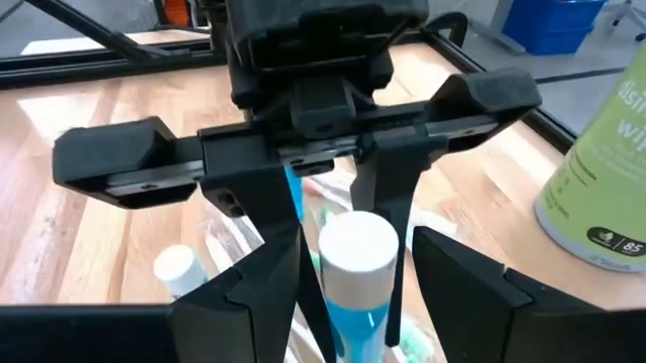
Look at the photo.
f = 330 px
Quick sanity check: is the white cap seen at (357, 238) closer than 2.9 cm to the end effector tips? Yep.
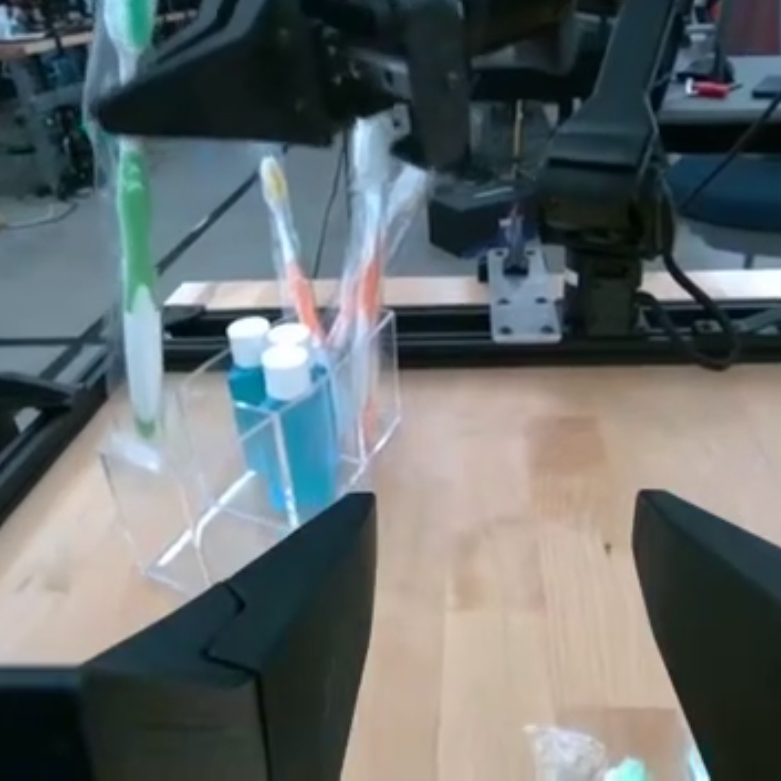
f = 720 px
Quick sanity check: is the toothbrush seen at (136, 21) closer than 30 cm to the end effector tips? Yep.
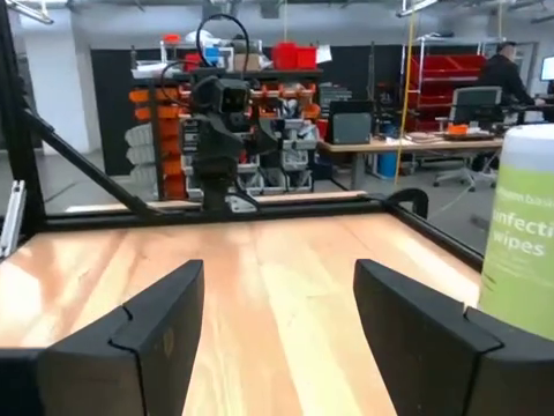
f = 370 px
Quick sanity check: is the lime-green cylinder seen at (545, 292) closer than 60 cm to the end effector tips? Yep.
